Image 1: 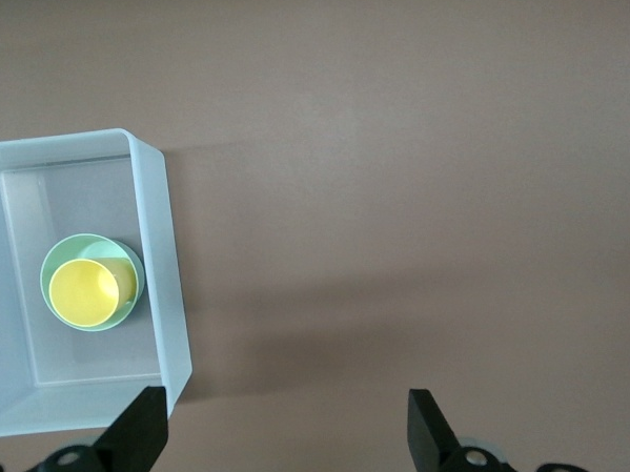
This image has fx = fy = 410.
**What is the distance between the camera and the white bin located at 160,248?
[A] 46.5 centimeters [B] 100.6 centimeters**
A

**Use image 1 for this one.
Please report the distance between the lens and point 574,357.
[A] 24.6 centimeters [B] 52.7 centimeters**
B

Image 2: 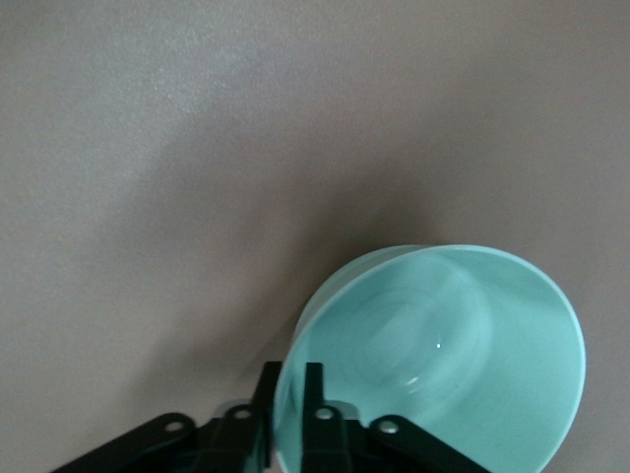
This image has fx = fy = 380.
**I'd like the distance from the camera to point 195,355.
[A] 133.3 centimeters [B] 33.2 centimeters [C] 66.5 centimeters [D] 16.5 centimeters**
D

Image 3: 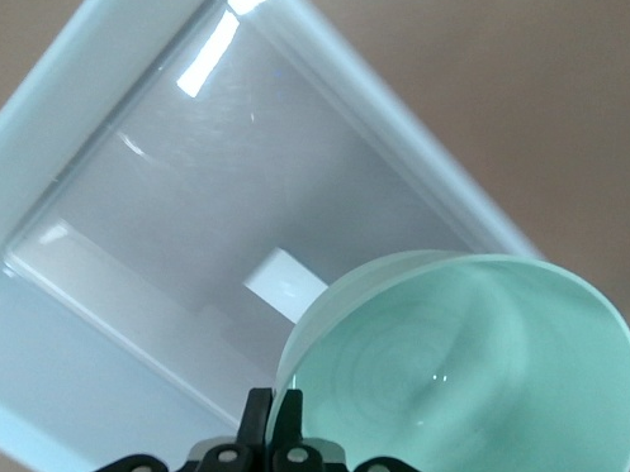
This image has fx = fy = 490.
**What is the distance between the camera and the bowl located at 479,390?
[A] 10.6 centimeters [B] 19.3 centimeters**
B

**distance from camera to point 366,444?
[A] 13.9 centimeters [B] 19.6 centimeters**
B

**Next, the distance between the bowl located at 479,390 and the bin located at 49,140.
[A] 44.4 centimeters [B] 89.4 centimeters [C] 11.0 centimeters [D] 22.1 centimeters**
D

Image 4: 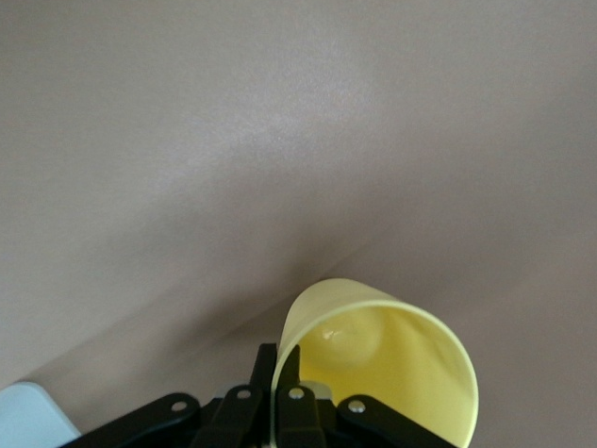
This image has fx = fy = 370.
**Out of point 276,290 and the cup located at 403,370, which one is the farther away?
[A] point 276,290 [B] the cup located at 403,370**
A

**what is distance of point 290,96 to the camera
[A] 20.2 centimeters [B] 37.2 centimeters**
A

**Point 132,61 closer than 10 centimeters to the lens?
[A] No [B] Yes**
A

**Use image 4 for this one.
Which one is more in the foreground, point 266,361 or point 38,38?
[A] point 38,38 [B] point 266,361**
B

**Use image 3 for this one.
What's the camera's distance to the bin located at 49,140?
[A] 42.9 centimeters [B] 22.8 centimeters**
B

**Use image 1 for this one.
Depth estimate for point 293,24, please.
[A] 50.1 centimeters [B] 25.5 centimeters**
A

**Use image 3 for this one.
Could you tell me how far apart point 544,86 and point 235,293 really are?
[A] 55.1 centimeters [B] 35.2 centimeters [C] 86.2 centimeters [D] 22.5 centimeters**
D

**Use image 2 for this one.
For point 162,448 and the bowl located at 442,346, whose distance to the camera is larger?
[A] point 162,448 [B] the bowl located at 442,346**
B

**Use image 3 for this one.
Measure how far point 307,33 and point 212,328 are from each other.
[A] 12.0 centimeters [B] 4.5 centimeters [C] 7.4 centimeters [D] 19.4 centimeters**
D

